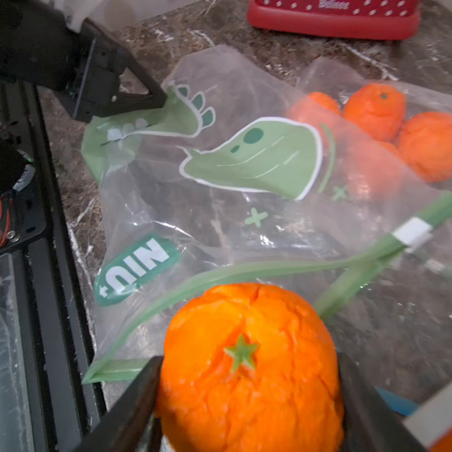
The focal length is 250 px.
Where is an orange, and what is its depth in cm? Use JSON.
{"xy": [249, 393], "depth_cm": 7.2}
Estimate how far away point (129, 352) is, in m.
0.245
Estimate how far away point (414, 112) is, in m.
0.288
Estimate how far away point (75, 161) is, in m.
0.351
